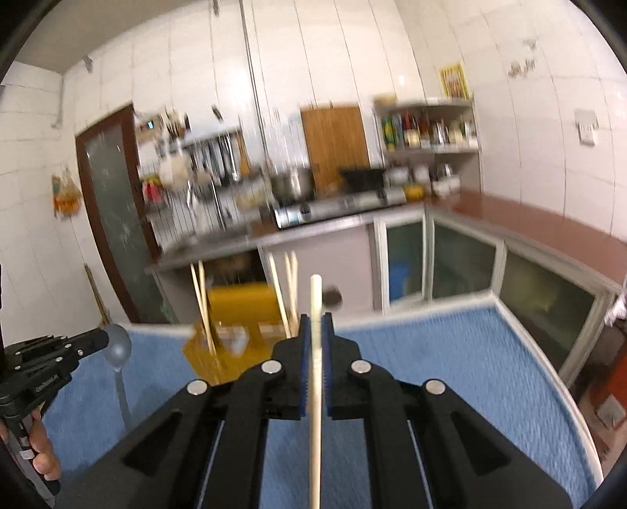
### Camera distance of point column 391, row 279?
132.4 cm

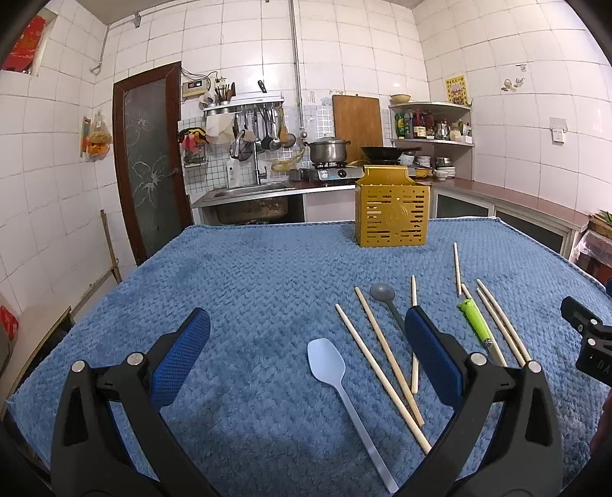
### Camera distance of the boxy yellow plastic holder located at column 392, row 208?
44.9 cm

